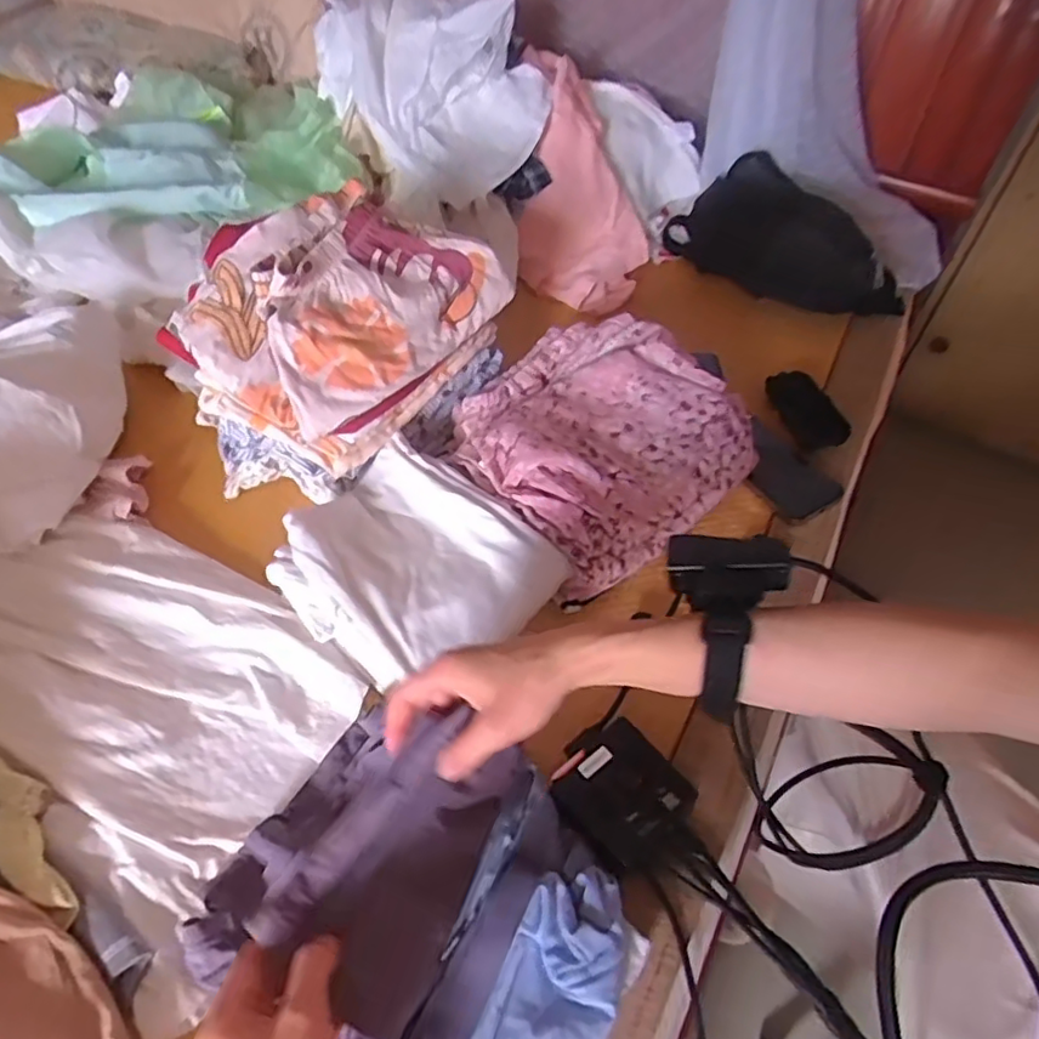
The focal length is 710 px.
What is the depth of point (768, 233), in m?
0.85
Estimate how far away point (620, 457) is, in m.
0.65
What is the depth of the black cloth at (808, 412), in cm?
77.9
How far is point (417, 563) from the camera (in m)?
0.58
